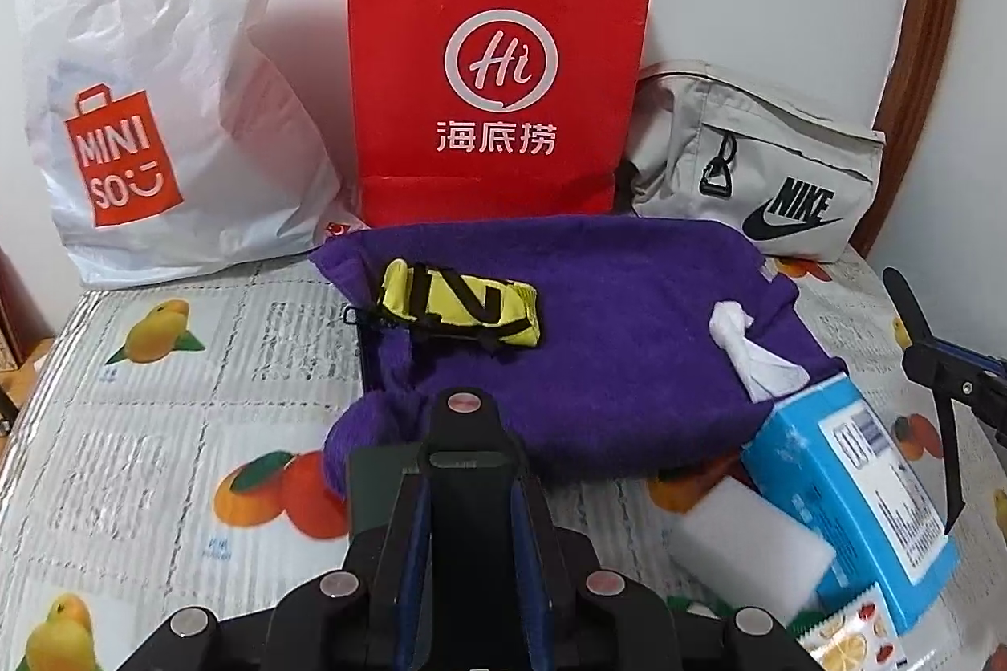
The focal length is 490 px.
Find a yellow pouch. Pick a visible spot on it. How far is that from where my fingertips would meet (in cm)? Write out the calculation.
Where the fingertips would meet: pixel (467, 493), depth ≈ 13.1 cm
Yellow pouch: pixel (443, 302), depth ≈ 31.6 cm
Forward = object depth - fingertip depth = 31.6 - 13.1 = 18.5 cm
Right of the fingertips ≈ -1.6 cm
Down from the fingertips ≈ -7.5 cm
Distance = sqrt(forward^2 + right^2 + down^2) = sqrt(18.5^2 + (-1.6)^2 + (-7.5)^2) = 20.0 cm
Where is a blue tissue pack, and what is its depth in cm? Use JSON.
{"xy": [822, 457], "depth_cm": 21.4}
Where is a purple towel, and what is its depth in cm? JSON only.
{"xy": [626, 388], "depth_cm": 31.1}
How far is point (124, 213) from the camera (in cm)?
27.7
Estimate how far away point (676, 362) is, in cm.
32.9
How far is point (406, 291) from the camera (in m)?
0.30
